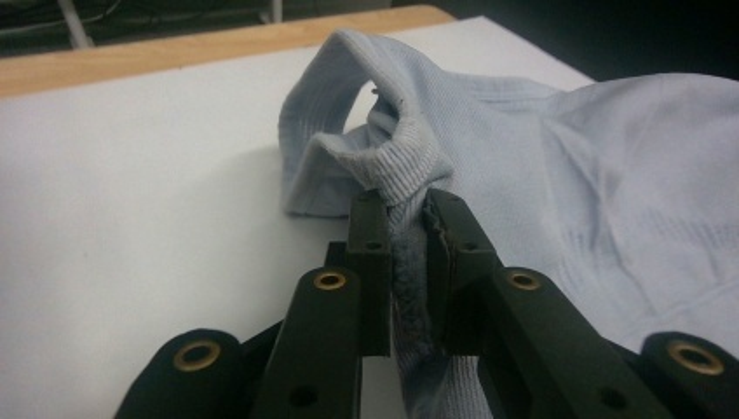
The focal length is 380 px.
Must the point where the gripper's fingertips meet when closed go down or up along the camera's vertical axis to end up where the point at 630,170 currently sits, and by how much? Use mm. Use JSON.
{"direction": "up", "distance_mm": 27}

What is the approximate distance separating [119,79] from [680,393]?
0.374 m

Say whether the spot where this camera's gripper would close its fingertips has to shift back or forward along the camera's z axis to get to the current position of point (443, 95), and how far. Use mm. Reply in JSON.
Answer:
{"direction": "forward", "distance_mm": 77}

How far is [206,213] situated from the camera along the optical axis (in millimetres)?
227

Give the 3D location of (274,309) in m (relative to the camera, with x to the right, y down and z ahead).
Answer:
(-0.049, 0.051, 0.195)

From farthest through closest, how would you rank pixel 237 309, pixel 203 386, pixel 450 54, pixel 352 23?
pixel 352 23 > pixel 450 54 > pixel 237 309 > pixel 203 386

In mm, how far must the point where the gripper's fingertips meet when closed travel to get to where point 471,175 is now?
87

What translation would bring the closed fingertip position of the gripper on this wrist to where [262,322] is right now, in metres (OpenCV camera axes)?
(-0.064, 0.054, 0.077)

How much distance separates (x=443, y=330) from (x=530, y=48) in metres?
0.489

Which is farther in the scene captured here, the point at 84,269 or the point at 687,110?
the point at 687,110

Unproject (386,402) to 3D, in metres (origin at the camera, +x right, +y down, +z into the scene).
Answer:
(0.008, 0.088, 0.173)

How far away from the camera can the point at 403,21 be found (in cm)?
51.3

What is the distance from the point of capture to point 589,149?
229 millimetres

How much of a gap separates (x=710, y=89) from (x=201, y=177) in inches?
13.02

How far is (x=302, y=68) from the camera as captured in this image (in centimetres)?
35.7

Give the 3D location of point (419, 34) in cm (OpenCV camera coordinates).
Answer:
(5.9, -21.1, 45.2)

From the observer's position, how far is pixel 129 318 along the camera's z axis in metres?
0.180

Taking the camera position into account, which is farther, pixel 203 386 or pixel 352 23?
pixel 352 23

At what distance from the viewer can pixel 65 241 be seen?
20.1 centimetres

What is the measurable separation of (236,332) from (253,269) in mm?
36

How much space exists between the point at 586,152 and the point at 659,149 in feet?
0.179

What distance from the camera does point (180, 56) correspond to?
37.2 centimetres

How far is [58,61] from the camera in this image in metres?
0.337

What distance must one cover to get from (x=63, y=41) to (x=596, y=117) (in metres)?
1.833

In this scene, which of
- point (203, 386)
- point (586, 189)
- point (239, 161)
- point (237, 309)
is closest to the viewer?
point (203, 386)

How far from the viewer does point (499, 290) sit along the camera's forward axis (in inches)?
2.76

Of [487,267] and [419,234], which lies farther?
[419,234]
